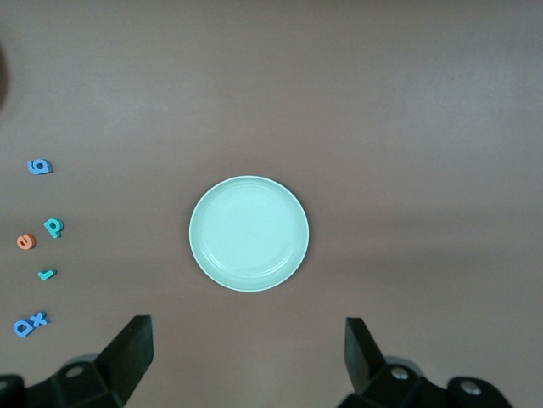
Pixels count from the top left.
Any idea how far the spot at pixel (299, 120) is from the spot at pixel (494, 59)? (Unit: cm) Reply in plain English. About 32.6 cm.
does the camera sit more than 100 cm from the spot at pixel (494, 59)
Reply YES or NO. NO
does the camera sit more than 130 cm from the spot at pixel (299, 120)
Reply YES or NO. NO
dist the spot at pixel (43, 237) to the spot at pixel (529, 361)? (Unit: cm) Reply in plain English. Looks like 91.1 cm.
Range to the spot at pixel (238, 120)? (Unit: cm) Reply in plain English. Maybe 53.6 cm.
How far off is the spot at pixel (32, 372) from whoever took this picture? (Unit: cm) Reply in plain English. The camera is 61.7 cm from the spot at pixel (32, 372).
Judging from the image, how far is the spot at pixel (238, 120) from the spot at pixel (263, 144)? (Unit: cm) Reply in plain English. Around 5.6 cm.
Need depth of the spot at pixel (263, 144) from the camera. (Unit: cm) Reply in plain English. It's roughly 54.3 cm from the lens.
